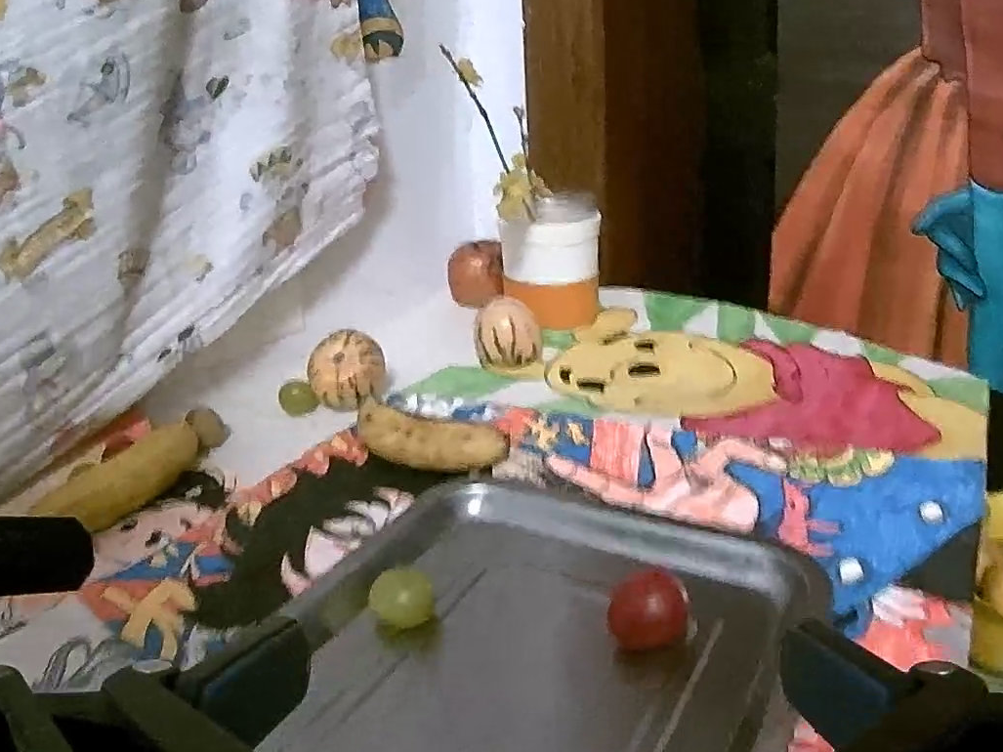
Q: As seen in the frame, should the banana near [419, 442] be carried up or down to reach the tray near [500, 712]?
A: down
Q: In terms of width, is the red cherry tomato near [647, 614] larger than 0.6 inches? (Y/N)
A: Y.
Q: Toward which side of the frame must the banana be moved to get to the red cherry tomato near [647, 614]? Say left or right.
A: right
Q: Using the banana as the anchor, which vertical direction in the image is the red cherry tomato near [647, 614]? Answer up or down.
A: down
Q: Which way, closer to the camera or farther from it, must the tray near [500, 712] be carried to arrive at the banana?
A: farther
